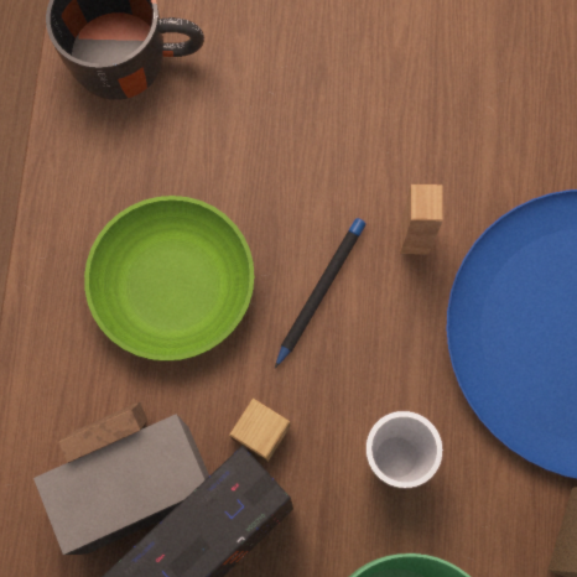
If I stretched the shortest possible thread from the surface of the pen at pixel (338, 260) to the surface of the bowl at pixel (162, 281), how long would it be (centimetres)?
3.4
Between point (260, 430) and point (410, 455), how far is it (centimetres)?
10.1
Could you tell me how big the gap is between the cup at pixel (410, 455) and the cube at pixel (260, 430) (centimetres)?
5.2
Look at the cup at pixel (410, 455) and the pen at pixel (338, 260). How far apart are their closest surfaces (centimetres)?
8.0
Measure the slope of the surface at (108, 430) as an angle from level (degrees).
12
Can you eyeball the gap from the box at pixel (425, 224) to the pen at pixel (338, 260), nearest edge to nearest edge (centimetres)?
2.4
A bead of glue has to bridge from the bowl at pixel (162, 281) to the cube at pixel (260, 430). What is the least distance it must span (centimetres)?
4.2
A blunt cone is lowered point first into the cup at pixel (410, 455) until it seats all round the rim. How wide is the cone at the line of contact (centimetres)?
3.9
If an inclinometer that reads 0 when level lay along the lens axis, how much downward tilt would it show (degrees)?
76
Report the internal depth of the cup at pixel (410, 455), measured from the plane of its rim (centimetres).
5.7
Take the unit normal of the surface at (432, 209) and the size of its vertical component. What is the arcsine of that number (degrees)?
90
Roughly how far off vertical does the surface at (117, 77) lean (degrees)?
2
